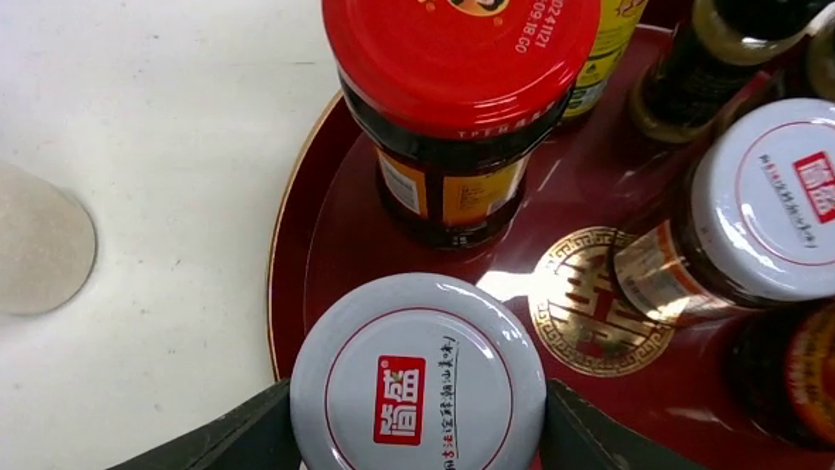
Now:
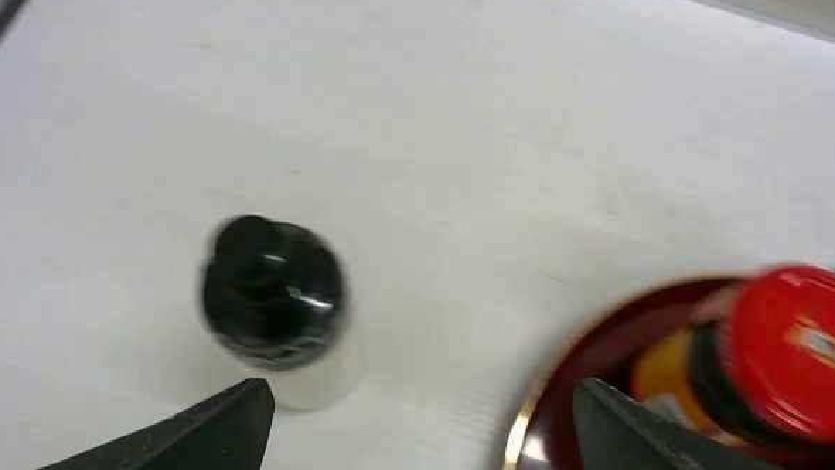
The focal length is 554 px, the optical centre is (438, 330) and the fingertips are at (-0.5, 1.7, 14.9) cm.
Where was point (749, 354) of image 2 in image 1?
[365, 38]
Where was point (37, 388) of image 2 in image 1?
out of view
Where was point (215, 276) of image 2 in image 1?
out of view
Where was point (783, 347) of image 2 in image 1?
[418, 13]
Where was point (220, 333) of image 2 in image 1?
out of view
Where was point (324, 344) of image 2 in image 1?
out of view
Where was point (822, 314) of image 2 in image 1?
out of view
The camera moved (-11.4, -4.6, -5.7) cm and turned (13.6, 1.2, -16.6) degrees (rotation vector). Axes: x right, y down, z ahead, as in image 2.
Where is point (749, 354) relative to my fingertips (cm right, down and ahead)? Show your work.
In image 1: (365, 38)
Lens distortion: small
Corrected for the turn = (365, 38) rotated by (-13.6, -1.2, 16.6) degrees = (421, 179)
Shift in x = 421 − 749 = -328 px
Pixels from centre = 421 − 438 = -17 px
Depth = (focal length × move right − pixels from centre × move ahead) / shift = (554 × (-11.4) − (-17) × (-5.7)) / (-328) = (-6315.6 − 96.9) / (-328) = -6412.5 / (-328) = 19.6 cm
Right of the camera = (x − centre x) × depth / focal length = (749 − 438) × 19.6 / 554 = 11.0 cm
Down from the camera = (y − centre y) × depth / focal length = (354 − 330) × 19.6 / 554 = 0.8 cm
From the fingertips = (right, down, depth) − fingertips = (11.0, 0.8, 19.6) − (-0.5, 1.7, 14.9) = (11.5, -0.9, 4.7) cm
Between the fingers? no
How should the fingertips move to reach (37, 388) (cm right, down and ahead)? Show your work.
In image 1: out of view, so can't triangulate
Depth by eye ≈ 29.7 cm
Right of the camera ≈ -21.8 cm
Down from the camera ≈ 3.1 cm
From the fingertips = (right, down, depth) − fingertips = (-21.8, 3.1, 29.7) − (-0.5, 1.7, 14.9) = (-21.3, 1.4, 14.8) cm
Between the fingers? no
